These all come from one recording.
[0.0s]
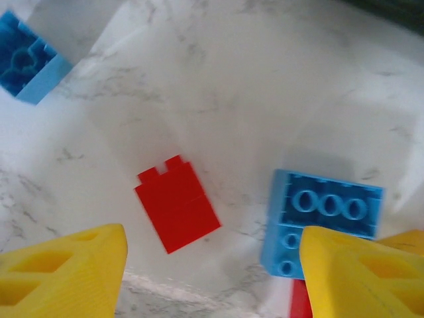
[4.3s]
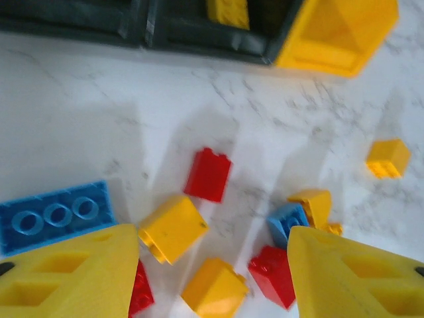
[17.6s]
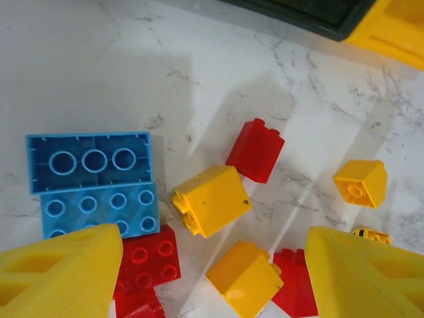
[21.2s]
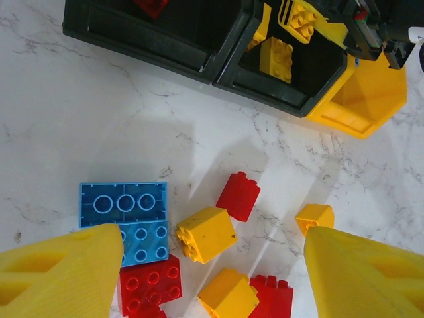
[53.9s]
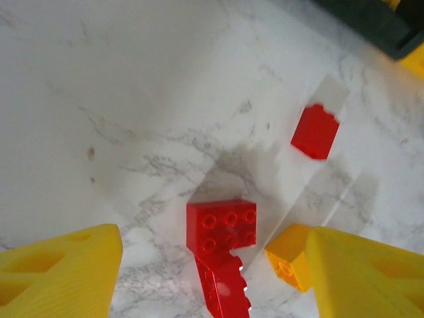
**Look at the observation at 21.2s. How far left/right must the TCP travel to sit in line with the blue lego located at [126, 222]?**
Maybe 2.5 inches left.

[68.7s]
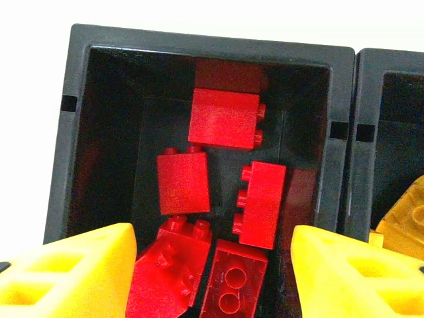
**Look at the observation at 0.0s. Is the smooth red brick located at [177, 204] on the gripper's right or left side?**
From what I can see, left.

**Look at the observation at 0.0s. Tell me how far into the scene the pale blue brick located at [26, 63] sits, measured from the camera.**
Somewhere near 5.4 inches.

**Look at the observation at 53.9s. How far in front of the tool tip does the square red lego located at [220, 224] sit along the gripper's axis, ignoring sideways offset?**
About 2.4 inches along the axis.

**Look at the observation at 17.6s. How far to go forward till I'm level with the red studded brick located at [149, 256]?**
1.5 inches along the approach axis.

